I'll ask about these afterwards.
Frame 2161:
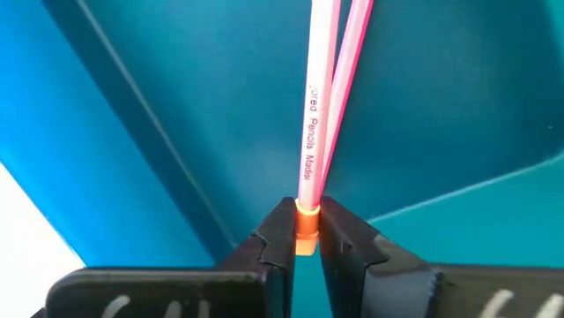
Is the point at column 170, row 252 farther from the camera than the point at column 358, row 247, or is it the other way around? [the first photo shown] point at column 170, row 252
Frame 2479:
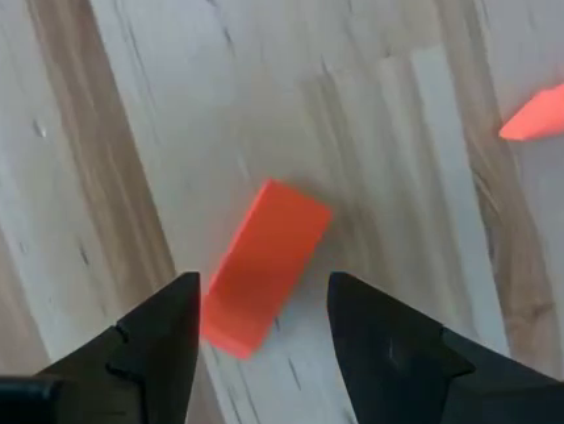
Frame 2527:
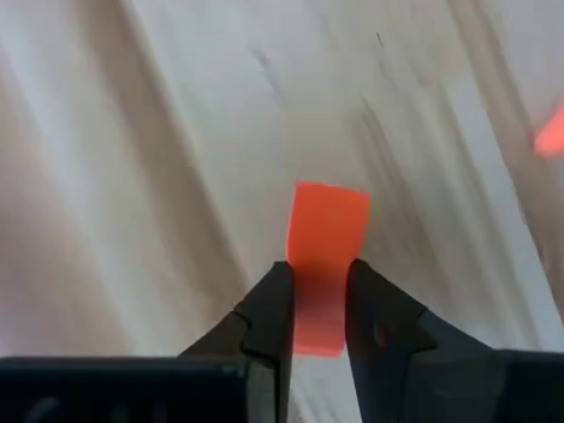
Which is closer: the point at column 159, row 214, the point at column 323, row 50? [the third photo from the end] point at column 323, row 50
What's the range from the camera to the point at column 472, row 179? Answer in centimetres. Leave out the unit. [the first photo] 12.6
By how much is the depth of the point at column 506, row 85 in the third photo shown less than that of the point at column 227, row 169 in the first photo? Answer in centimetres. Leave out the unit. 3.6
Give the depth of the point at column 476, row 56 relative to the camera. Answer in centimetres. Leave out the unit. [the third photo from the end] 11.0
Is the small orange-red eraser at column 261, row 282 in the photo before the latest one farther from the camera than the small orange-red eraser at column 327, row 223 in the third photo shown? yes
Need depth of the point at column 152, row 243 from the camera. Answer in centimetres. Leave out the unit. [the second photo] 11.8
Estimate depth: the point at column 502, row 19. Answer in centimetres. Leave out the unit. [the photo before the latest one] 12.3
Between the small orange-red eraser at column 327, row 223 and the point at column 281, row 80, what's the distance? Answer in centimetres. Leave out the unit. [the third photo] 4.9
